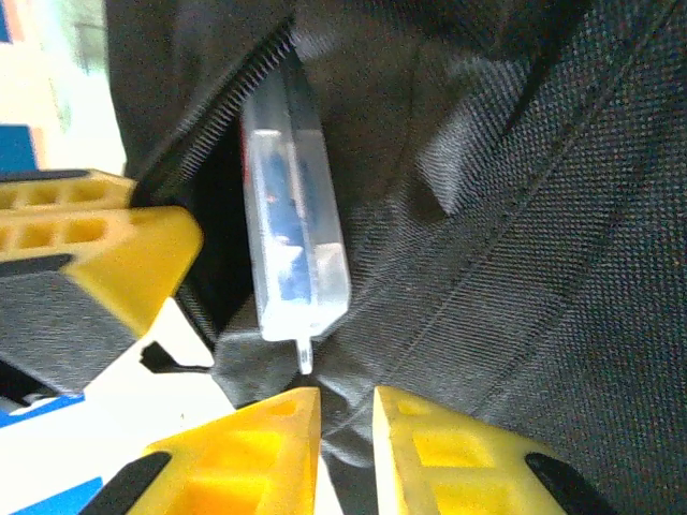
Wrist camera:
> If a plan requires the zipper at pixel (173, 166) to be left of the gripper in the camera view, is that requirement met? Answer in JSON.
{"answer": "yes"}
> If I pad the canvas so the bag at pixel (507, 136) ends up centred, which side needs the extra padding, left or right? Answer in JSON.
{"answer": "right"}
